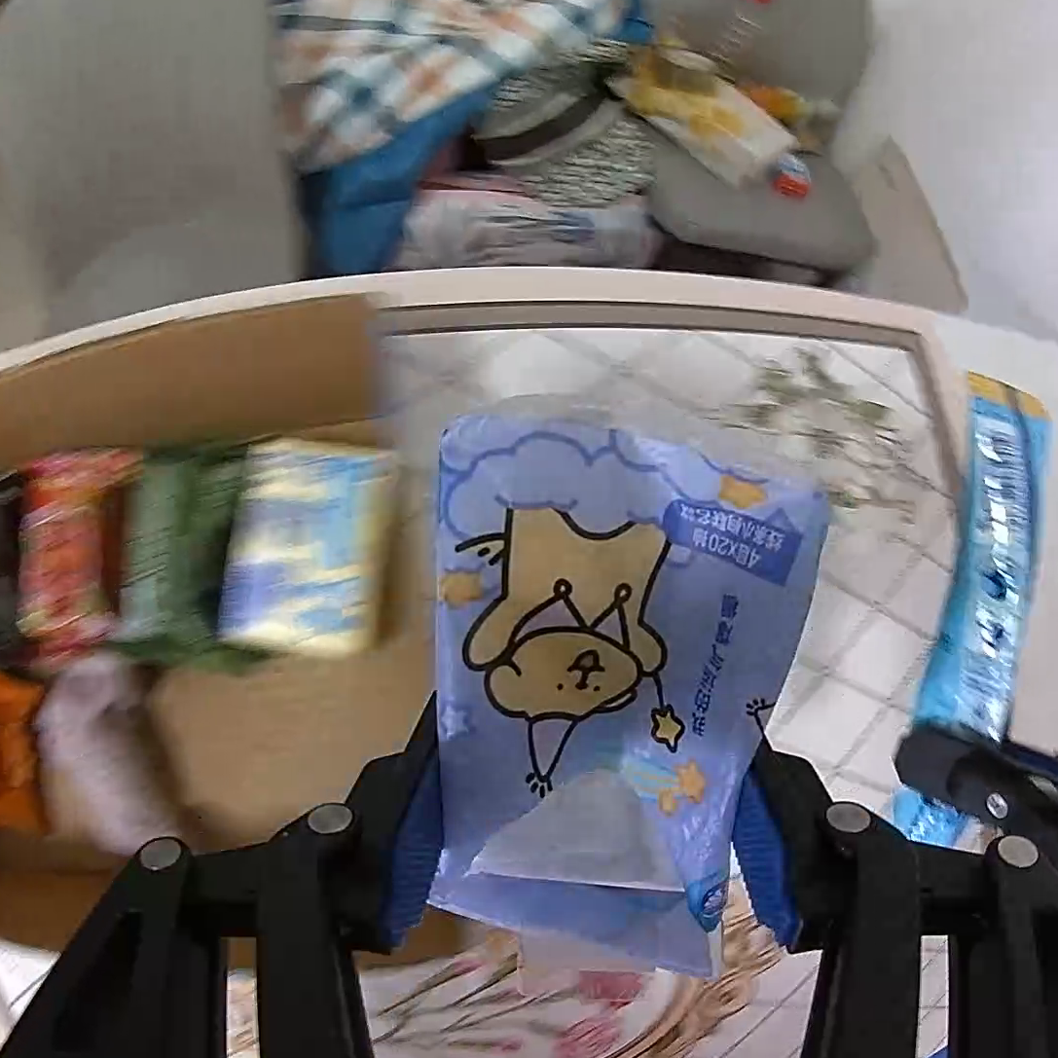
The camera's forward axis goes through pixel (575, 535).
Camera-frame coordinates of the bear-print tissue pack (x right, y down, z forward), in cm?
(0.5, 0.5, 8.1)
